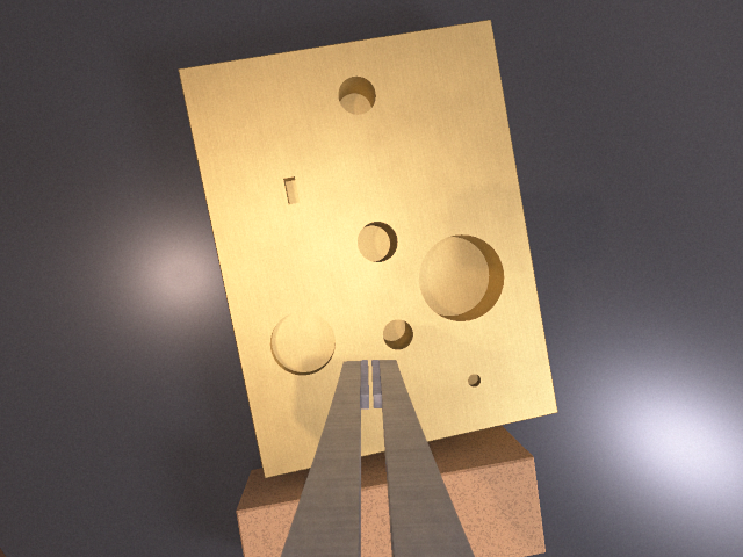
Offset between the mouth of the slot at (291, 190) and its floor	0.9 cm
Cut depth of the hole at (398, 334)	2.2 cm
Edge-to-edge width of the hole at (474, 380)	0.6 cm
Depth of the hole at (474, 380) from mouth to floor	0.4 cm
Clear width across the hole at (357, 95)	1.6 cm
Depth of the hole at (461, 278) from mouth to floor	2.0 cm
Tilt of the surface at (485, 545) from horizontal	0 degrees
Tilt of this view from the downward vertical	5 degrees
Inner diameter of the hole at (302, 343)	2.7 cm
